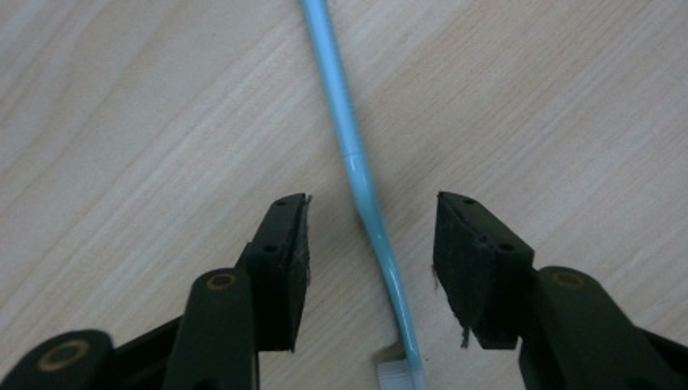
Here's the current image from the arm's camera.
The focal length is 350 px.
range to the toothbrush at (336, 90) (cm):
12
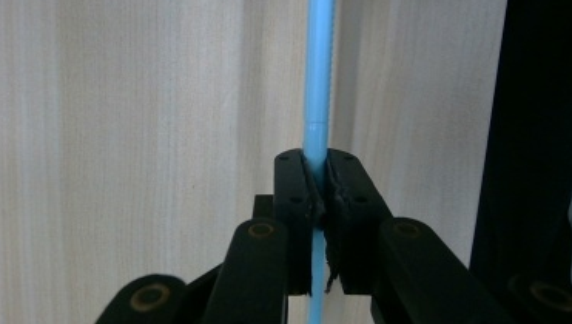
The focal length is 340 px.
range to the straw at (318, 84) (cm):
9
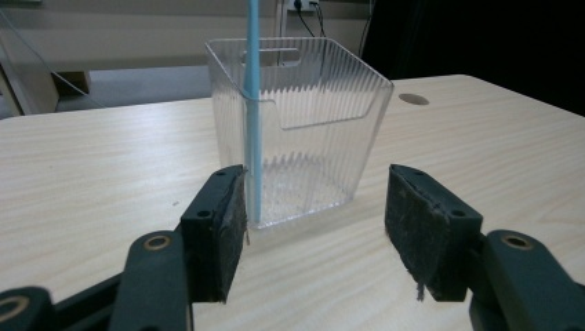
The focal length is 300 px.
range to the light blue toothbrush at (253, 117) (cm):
17
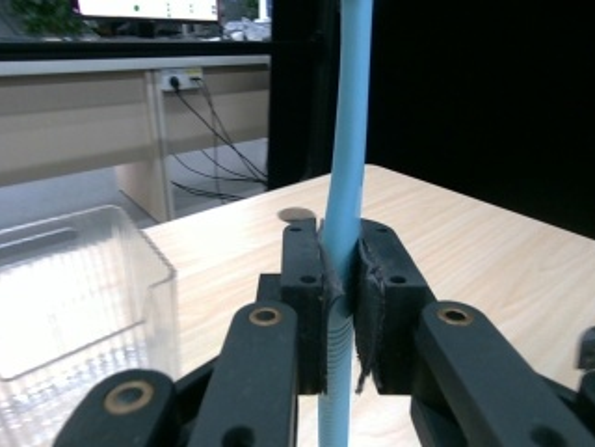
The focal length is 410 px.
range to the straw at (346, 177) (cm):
9
